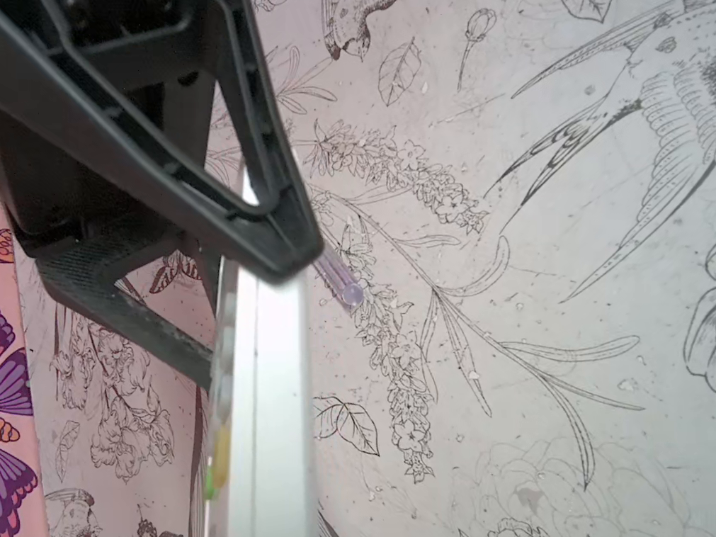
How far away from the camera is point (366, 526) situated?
315mm

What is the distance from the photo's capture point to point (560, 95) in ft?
1.09

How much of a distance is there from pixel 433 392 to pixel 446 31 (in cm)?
24.3

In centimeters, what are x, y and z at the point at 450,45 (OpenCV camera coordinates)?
(6.0, -14.7, 37.7)

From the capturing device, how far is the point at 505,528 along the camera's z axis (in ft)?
0.93

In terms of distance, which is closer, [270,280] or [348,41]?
[270,280]

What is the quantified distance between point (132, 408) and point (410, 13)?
41.4 centimetres

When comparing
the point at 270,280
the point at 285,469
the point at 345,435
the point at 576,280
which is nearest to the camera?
the point at 285,469

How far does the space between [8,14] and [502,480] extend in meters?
0.30

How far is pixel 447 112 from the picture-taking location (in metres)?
0.36

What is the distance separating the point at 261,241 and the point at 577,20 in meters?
0.32

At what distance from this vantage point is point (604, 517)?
0.873ft

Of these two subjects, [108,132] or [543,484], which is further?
[543,484]

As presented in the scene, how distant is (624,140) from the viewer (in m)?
0.31

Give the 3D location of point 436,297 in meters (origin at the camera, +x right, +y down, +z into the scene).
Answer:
(0.048, 0.020, 0.334)

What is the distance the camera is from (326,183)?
39.9 centimetres

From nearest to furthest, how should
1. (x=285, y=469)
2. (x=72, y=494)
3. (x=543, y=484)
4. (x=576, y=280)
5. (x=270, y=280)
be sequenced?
(x=285, y=469) → (x=270, y=280) → (x=543, y=484) → (x=576, y=280) → (x=72, y=494)

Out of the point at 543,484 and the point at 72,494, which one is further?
the point at 72,494

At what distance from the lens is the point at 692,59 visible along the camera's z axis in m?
0.31

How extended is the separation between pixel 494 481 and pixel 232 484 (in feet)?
0.83

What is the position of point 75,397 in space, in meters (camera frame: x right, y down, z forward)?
(-0.328, 0.139, 0.493)

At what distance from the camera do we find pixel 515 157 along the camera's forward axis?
33.5 centimetres
